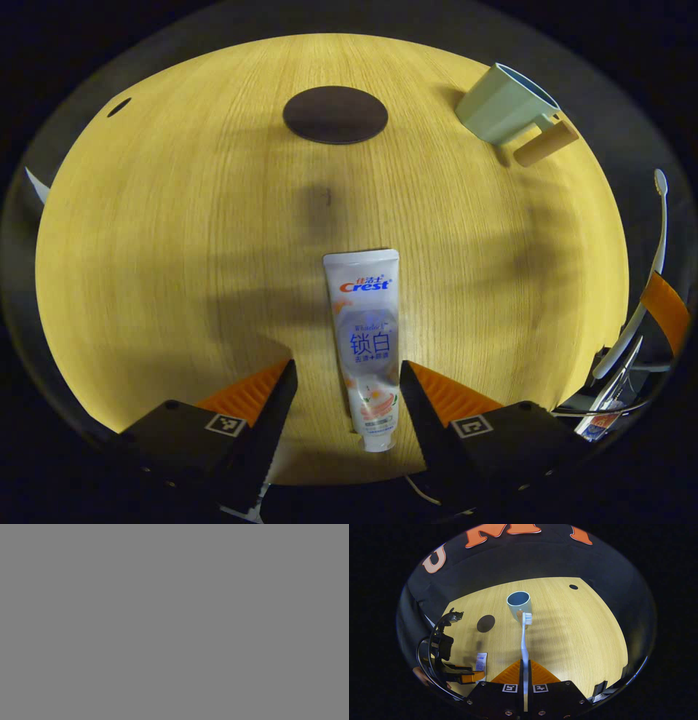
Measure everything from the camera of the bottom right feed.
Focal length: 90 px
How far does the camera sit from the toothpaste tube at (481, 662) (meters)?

About 0.243 meters

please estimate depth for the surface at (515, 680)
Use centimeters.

About 8.1 centimeters

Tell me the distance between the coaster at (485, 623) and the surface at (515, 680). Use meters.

About 0.313 meters

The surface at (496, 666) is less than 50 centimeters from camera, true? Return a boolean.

True

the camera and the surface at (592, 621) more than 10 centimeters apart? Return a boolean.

True

